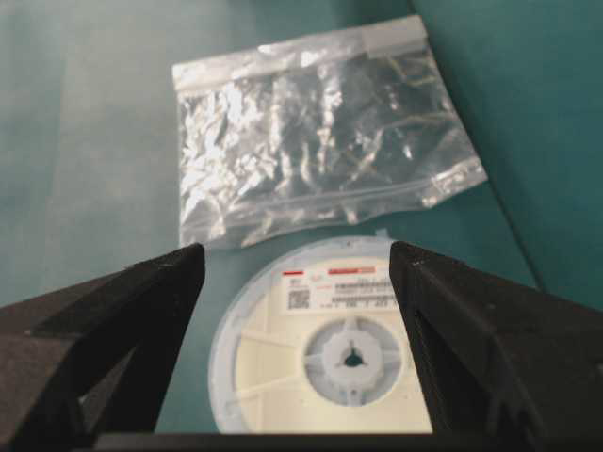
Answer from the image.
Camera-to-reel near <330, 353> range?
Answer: 37.4 centimeters
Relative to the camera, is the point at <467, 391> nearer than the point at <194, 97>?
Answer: yep
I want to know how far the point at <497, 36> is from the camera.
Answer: 51.6 centimeters
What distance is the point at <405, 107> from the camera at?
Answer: 47.6 centimeters
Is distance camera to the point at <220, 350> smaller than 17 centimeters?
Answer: nope
